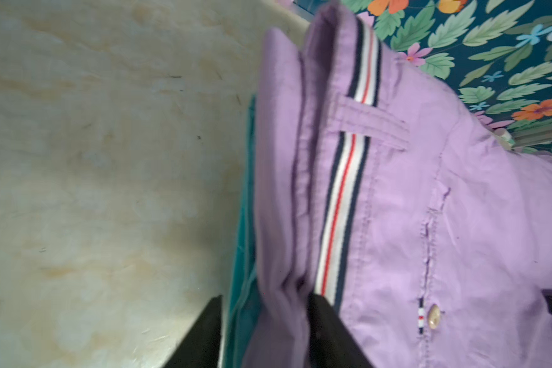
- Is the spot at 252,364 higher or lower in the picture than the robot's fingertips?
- The spot at 252,364 is lower in the picture.
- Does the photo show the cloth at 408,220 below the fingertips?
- No.
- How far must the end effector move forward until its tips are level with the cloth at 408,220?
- About 0.050 m along the axis.
